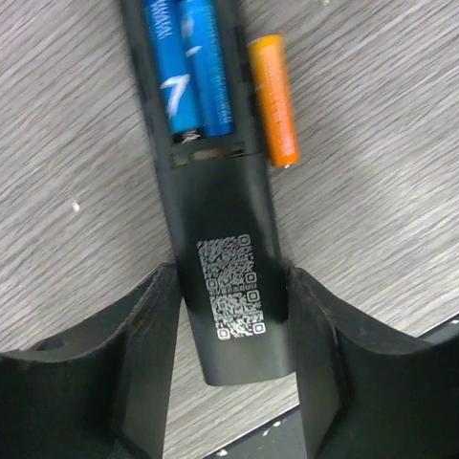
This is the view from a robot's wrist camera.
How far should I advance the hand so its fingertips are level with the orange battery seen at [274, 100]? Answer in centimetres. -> Approximately 3.0cm.
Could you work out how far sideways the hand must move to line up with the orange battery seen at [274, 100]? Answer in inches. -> 0.6in right.
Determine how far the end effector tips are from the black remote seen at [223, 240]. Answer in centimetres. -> Approximately 2.4cm.
